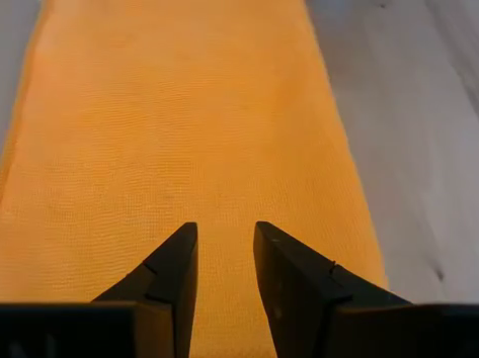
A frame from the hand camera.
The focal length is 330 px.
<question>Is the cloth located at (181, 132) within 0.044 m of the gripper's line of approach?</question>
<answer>yes</answer>
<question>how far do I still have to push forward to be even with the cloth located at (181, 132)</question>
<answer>about 93 mm</answer>
